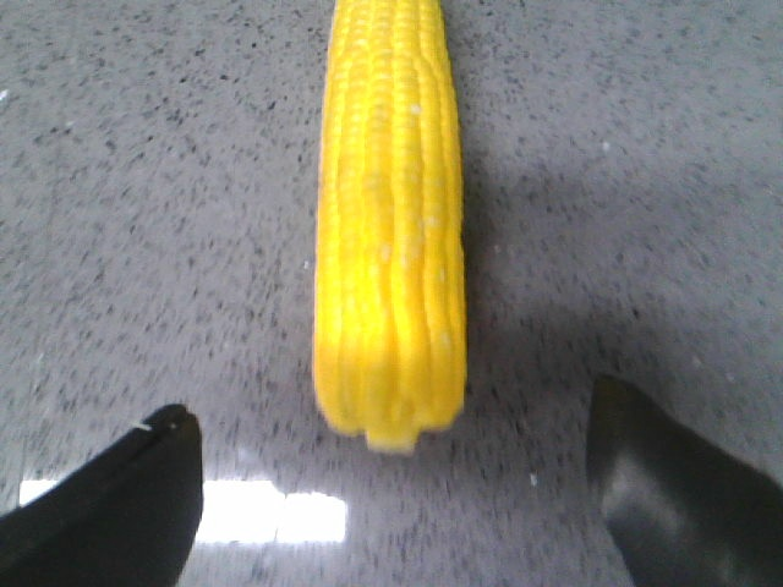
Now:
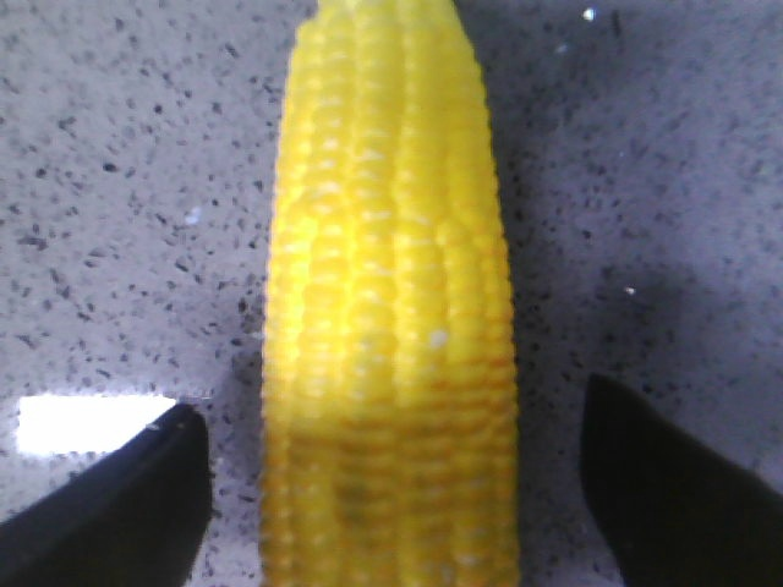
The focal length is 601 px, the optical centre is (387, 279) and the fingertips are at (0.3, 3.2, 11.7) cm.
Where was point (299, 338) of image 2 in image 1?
[343, 115]
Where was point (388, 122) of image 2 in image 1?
[389, 10]
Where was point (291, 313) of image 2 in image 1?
[338, 107]
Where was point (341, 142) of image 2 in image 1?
[365, 20]
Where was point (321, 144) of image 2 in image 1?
[355, 22]
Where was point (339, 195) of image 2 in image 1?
[364, 45]
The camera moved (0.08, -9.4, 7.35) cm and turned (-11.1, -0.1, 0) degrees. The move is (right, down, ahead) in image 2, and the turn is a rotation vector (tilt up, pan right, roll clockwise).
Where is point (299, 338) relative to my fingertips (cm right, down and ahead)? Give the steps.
In image 1: (343, 115)
Lens distortion: small
Without the rotation = (343, 115) rotated by (11.1, 0.1, 0) degrees = (341, -19)
Parallax in y = -19 - 338 = -357 px
Pixels from centre = -19 - 279 = -298 px
Depth = (focal length · move down - pixels from centre · move ahead) / parallax = (601 · (-9.4) - (-298) · 7.35) / (-357) = (-5649.4 - (-2190.3)) / (-357) = -3459.1 / (-357) = 9.7 cm
Right of the camera = (x - centre x) · depth / focal length = (299 - 387) · 9.7 / 601 = -1.4 cm
Down from the camera = (y - centre y) · depth / focal length = (338 - 279) · 9.7 / 601 = 1.0 cm
Offset = (right, down, depth) - fingertips = (-1.4, 1.0, 9.7) - (0.3, 3.2, 11.7) = (-1.7, -2.2, -2.0) cm
Between the fingers? no
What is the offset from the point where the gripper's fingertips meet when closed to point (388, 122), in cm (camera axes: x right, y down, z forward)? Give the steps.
In image 1: (389, 10)
Lens distortion: small
Without the rotation = (389, 10) rotated by (11.1, 0.1, 0) degrees = (390, -145)
Parallax in y = -145 - 122 = -267 px
Pixels from centre = -145 - 279 = -424 px
Depth = (focal length · move down - pixels from centre · move ahead) / parallax = (601 · (-9.4) - (-424) · 7.35) / (-267) = (-5649.4 - (-3116.4)) / (-267) = -2533 / (-267) = 9.5 cm
Right of the camera = (x - centre x) · depth / focal length = (388 - 387) · 9.5 / 601 = 0.0 cm
Down from the camera = (y - centre y) · depth / focal length = (122 - 279) · 9.5 / 601 = -2.5 cm
Offset = (right, down, depth) - fingertips = (0.0, -2.5, 9.5) - (0.3, 3.2, 11.7) = (-0.3, -5.7, -2.2) cm
Between the fingers? no
